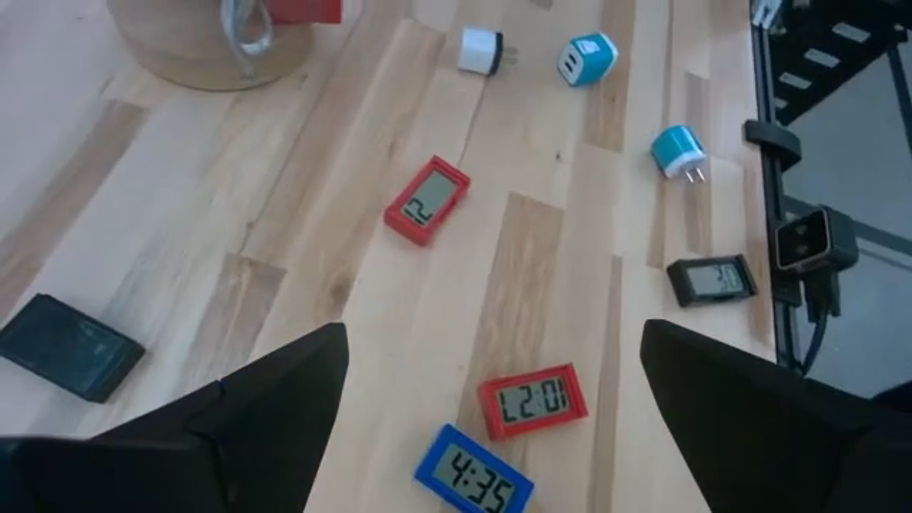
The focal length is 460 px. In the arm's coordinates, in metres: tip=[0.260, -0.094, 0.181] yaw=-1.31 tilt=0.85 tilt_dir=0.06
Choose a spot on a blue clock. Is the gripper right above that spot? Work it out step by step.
Blue clock: pixel (473, 475)
Where the gripper would land: (408, 440)
Offset right in the picture ≈ 0.037 m
Offset up in the picture ≈ -0.020 m
Picture right, in the arm's axes = (cos(yaw), sin(yaw)) = (cos(-1.31), sin(-1.31)) = (0.258, -0.966)
Picture up, in the arm's axes = (-sin(yaw), cos(yaw)) = (0.966, 0.258)
Move = offset right × picture right + offset up × picture up = 0.037 × (0.258, -0.966) + (-0.020) × (0.966, 0.258) = (-0.010, -0.041) m
New position = tip + move = (0.260, -0.094) + (-0.010, -0.041) = (0.250, -0.135) m
Length of the move = √((-0.010)² + (-0.041)²) = 0.042 m
Lined up (within 0.02 m)? 0.042 ≥ 0.02, so no
